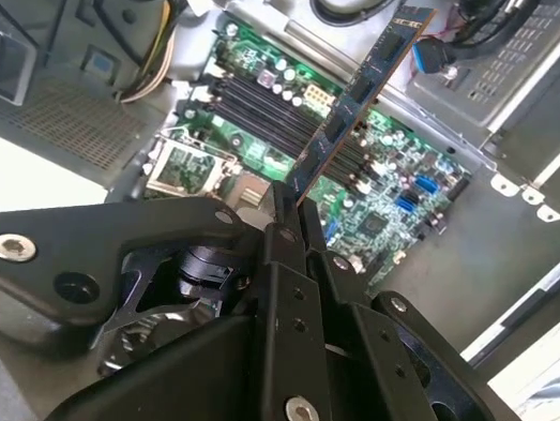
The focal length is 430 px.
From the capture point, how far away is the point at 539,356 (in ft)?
0.851

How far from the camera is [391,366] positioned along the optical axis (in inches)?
3.15

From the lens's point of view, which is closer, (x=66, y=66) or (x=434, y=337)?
(x=434, y=337)

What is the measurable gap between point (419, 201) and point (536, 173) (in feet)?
0.516

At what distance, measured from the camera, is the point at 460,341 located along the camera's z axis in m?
0.304

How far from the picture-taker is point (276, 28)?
1.054 ft

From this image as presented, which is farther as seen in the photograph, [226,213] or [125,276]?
[226,213]

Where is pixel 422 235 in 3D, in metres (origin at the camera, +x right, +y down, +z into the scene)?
(0.132, 0.023, 0.392)

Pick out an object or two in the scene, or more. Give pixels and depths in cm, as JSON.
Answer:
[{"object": "ram", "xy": [361, 90], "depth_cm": 14.6}]

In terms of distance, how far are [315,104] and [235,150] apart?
7.7 cm

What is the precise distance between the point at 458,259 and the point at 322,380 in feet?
1.017

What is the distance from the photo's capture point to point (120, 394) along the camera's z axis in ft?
0.191

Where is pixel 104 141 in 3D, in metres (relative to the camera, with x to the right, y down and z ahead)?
(-0.108, -0.042, 0.259)

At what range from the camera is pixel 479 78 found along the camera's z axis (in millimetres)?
255

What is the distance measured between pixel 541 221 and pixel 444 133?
0.368 ft

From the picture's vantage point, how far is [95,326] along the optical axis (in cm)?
6.6

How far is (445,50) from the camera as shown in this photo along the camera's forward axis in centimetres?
28.1

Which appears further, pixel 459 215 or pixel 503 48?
pixel 459 215
